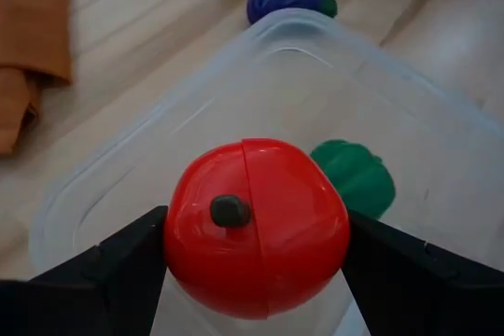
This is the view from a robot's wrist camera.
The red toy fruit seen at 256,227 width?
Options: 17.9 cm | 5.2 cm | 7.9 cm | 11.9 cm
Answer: 5.2 cm
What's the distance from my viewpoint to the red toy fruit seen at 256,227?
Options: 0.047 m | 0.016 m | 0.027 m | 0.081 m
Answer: 0.081 m
